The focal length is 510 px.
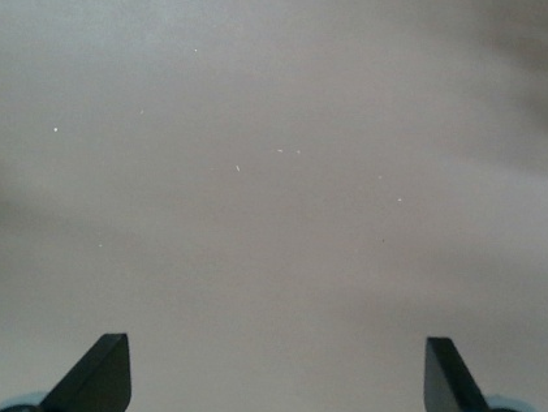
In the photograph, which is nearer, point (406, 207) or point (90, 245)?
point (406, 207)

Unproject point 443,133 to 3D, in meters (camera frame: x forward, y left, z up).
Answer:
(0.567, -0.196, 0.084)

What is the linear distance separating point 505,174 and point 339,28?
0.846 feet

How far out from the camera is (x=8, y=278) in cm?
65.8

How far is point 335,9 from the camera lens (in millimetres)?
553

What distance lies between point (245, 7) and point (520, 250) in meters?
0.431

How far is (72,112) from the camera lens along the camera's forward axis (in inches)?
23.98

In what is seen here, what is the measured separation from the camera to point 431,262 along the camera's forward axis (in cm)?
59.8

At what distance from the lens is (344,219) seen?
1.964 feet

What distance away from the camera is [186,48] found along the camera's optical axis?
1.903 feet

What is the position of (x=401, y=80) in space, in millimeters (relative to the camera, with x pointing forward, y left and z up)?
(560, -147, 144)

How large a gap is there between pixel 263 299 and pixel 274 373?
0.097 m

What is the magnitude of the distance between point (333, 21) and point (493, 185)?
267 mm

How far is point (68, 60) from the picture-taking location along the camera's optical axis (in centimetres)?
59.7

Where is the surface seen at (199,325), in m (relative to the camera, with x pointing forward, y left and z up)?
(0.644, 0.090, -0.146)

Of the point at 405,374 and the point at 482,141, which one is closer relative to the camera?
the point at 482,141

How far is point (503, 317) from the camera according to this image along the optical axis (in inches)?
23.67

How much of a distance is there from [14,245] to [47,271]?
5.1 centimetres

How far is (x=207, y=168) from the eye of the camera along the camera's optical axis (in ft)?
1.982

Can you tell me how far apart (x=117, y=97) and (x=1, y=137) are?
0.497 ft
